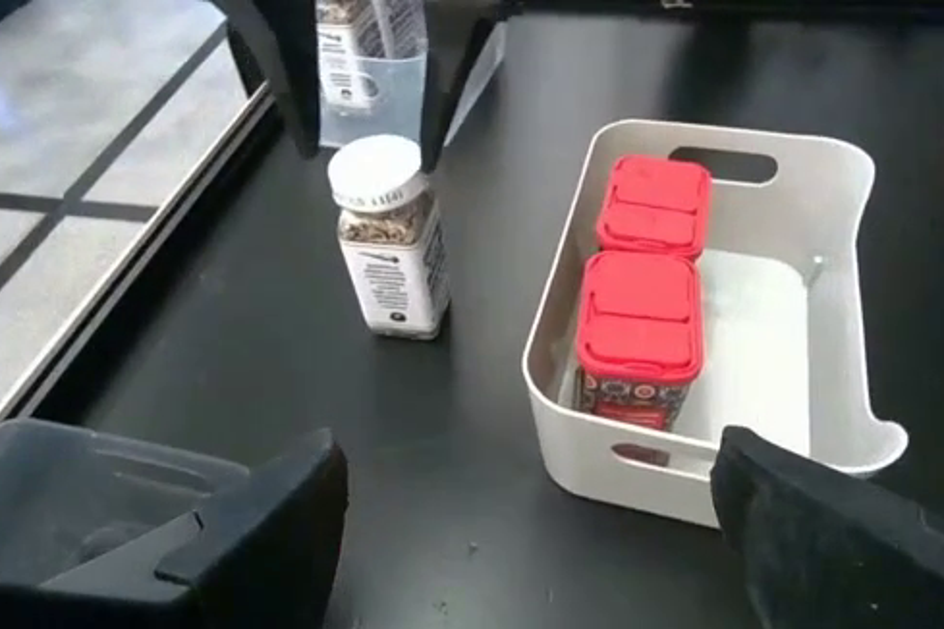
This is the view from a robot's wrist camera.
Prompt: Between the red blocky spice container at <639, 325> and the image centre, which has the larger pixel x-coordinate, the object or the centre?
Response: the object

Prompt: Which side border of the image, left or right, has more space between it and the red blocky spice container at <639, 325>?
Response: left

